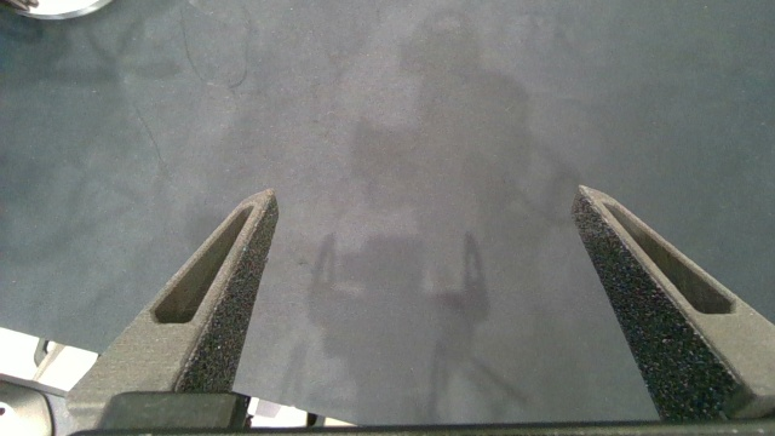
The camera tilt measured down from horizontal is 88°.
